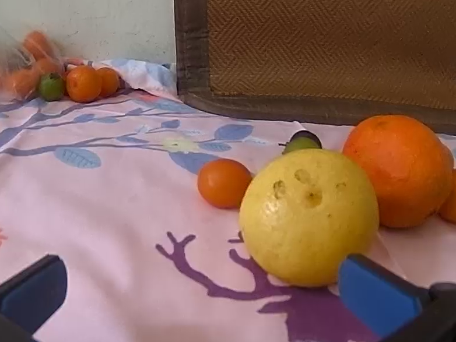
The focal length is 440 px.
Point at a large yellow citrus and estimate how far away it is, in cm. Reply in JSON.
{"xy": [309, 211], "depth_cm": 17.3}
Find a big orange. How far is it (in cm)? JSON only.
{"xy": [407, 164], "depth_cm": 21.9}
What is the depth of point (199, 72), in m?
0.477
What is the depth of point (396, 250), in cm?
22.2
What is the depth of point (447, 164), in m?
0.224
